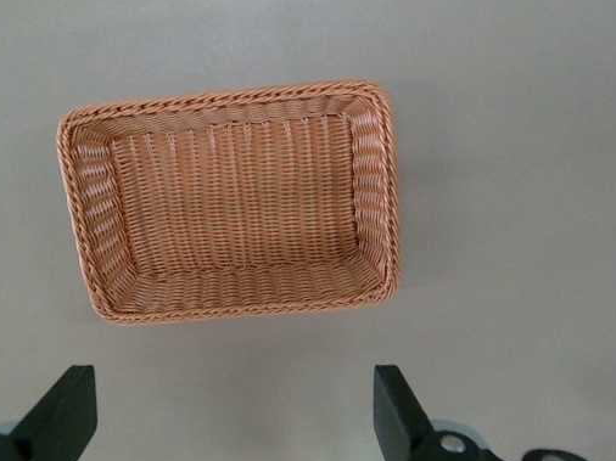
- Determine if the end effector, advanced 60 centimetres along its pointing direction, would still be short of the brown basket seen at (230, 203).
= no
- What move in the plane normal to the approach direction makes the tool tip face the brown basket head-on, in centimeters? Leave out the unit. Use signs: + is left and up.
= [3, 2]
